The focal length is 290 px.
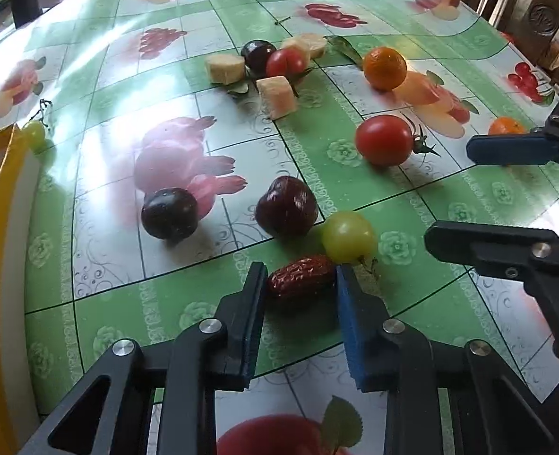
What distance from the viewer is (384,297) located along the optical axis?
129mm

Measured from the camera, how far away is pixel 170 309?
0.410 feet

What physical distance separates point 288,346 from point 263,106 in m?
0.15

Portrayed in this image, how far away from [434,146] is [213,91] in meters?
0.17

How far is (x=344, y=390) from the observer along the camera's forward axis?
109 mm

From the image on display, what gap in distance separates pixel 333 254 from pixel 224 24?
28.9cm

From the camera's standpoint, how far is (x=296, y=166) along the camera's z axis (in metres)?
0.17

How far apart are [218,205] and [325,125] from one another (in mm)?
90

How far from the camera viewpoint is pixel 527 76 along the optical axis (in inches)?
9.12

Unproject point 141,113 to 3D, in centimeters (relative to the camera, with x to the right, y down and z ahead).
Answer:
(-10.6, -8.3, 19.0)

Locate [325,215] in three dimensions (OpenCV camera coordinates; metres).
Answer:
(0.024, -0.006, 0.150)

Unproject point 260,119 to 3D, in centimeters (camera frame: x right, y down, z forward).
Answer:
(-1.4, -7.2, 18.6)

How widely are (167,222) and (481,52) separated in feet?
1.36

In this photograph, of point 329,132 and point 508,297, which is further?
point 329,132

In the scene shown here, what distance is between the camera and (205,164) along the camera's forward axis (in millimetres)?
166

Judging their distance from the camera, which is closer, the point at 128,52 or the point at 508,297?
the point at 508,297

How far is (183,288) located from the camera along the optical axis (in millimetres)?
130

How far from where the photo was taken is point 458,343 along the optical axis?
0.379 ft

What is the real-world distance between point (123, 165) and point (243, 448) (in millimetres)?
171

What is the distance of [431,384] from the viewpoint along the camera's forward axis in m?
0.06

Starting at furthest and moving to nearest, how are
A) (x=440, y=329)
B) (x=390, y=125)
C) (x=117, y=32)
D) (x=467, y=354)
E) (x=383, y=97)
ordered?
(x=117, y=32) > (x=383, y=97) > (x=390, y=125) > (x=440, y=329) > (x=467, y=354)

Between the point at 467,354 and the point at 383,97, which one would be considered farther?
the point at 383,97

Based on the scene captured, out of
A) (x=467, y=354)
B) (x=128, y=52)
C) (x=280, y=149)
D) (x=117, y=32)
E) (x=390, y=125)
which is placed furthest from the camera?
(x=117, y=32)
